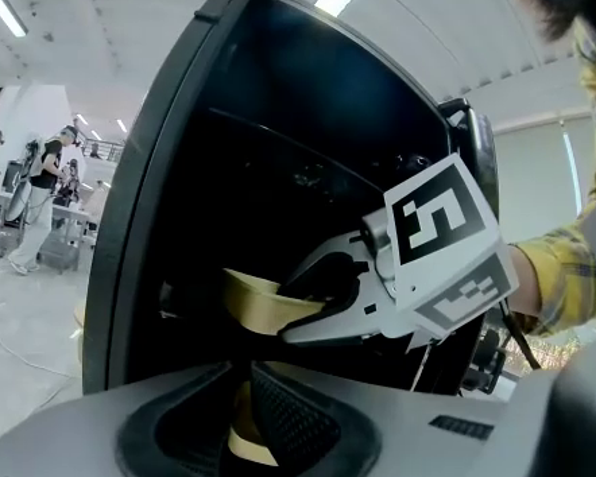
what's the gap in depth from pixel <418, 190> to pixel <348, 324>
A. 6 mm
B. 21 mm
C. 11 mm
B.
